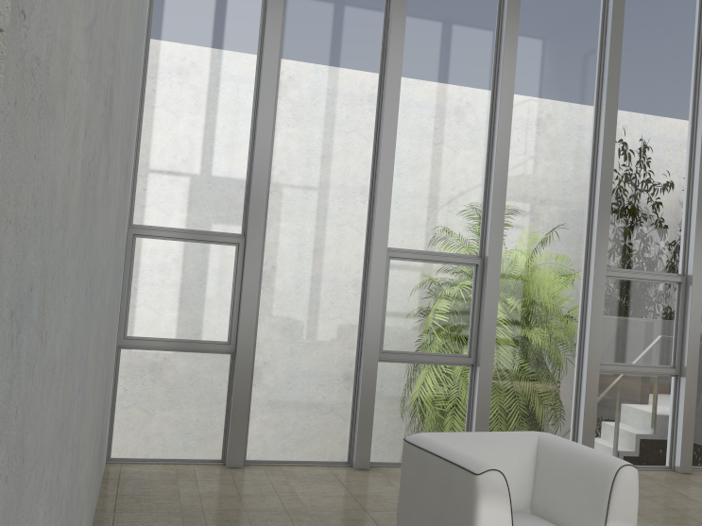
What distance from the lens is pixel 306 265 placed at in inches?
242

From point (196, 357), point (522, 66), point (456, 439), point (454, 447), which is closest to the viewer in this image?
point (454, 447)

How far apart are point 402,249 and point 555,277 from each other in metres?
1.30

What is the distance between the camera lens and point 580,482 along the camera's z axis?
143 inches

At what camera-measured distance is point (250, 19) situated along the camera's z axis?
604 centimetres

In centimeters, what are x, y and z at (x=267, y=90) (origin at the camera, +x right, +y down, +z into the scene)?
(-59, -123, 596)

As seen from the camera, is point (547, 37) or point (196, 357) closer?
point (196, 357)

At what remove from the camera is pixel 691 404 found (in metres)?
6.77

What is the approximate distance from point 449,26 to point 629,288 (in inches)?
101

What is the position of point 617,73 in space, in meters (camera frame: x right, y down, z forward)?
(2.14, -1.53, 6.60)

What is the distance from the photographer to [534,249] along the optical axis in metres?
6.56

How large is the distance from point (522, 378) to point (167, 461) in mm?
2722

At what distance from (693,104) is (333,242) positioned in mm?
3318

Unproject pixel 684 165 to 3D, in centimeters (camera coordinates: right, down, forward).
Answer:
(280, -82, 688)

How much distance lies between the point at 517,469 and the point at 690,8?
4815 mm

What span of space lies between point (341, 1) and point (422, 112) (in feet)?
3.35

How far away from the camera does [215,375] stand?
600 cm

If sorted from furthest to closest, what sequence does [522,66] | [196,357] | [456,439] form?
1. [522,66]
2. [196,357]
3. [456,439]

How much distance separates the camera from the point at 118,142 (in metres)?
3.45

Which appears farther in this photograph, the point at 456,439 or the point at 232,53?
the point at 232,53

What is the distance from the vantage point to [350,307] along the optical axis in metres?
6.22

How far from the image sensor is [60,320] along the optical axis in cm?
177

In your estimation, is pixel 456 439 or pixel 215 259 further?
pixel 215 259
